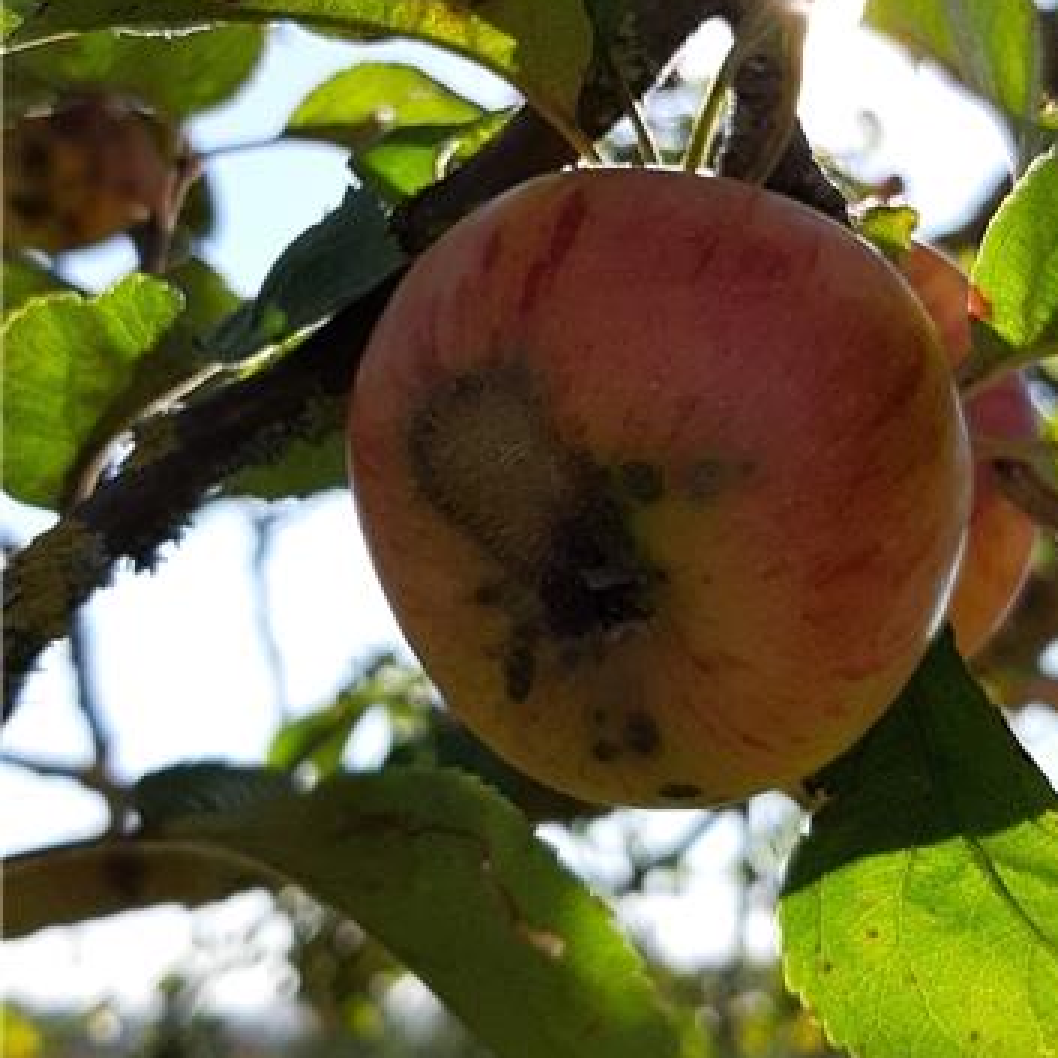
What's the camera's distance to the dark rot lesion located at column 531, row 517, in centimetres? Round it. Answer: Maybe 34 centimetres.
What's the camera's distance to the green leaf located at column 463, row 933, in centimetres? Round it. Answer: Maybe 39 centimetres.
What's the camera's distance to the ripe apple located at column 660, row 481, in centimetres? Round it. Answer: Maybe 33 centimetres.
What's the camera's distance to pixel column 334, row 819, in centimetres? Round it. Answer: Maybe 39 centimetres.
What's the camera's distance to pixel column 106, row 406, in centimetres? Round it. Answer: Maybe 39 centimetres.
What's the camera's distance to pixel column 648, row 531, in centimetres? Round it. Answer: Maybe 33 centimetres.
